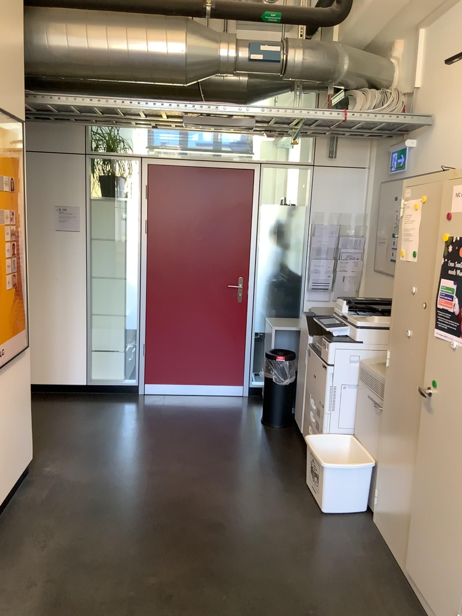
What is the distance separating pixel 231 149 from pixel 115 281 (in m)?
1.60

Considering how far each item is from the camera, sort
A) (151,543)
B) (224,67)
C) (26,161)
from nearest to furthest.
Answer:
(151,543) → (224,67) → (26,161)

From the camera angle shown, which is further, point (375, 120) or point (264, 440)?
point (264, 440)

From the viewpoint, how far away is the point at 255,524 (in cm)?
281

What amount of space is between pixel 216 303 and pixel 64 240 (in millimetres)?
1459

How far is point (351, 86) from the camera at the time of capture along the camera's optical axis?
12.7 feet

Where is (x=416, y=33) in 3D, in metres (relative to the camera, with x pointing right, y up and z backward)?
(1.34, 1.92, -3.70)

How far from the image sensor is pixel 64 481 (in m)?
3.17

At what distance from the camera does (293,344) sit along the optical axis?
4.47 meters

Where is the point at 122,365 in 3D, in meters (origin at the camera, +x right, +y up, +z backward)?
(-1.01, -0.61, -4.87)

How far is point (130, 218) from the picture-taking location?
4.68 metres

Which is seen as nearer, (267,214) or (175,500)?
(175,500)

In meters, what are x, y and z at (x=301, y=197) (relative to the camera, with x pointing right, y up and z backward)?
(0.64, 0.94, -4.64)

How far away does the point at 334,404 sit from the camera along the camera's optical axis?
3414 mm

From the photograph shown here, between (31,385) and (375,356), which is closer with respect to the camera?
(375,356)

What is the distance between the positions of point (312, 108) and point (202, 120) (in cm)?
85

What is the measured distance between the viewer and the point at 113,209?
4.67 metres

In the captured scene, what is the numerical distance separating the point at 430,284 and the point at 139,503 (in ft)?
6.56

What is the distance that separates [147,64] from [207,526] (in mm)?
2786

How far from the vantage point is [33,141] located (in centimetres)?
439

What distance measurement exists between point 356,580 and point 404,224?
5.53 ft

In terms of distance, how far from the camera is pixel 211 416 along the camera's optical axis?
4.37m

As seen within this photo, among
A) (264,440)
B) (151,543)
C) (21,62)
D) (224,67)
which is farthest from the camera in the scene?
(264,440)
